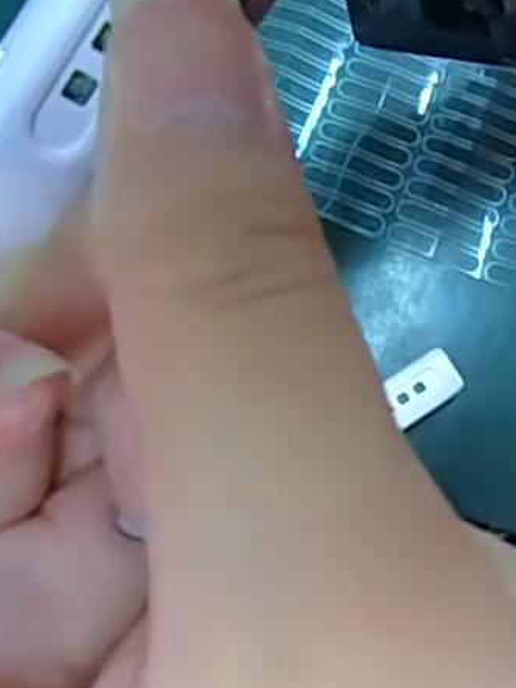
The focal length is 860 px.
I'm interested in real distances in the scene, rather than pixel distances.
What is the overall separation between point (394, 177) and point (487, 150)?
36 mm

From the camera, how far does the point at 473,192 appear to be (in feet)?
0.962

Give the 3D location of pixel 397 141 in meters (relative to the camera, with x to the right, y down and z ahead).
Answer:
(0.050, -0.072, 0.296)

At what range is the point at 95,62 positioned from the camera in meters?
0.093

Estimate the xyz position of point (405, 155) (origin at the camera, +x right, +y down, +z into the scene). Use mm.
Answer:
(52, -67, 295)

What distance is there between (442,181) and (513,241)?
3.3cm

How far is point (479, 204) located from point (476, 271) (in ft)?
0.080

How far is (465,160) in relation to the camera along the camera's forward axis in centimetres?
29.5

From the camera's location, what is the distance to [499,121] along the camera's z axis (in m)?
0.296

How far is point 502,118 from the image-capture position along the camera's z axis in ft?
0.970

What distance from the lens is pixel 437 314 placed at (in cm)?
28.7

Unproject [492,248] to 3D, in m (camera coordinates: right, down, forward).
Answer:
(0.081, -0.033, 0.289)

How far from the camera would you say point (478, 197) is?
293 mm

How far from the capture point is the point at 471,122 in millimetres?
296

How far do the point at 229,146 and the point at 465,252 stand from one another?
23.7 centimetres

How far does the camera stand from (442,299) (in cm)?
28.7
